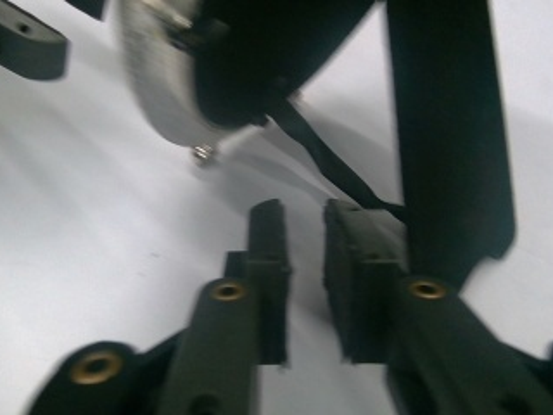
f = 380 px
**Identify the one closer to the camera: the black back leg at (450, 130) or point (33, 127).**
The black back leg at (450, 130) is closest.

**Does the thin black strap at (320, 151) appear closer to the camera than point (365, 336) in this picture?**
nope

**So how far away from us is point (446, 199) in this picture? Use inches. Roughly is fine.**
Roughly 4 inches from the viewpoint.

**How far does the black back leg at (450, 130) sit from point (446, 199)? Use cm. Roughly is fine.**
Approximately 2 centimeters.

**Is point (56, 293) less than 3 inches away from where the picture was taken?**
nope

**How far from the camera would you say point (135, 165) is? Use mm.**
Maybe 170 millimeters.

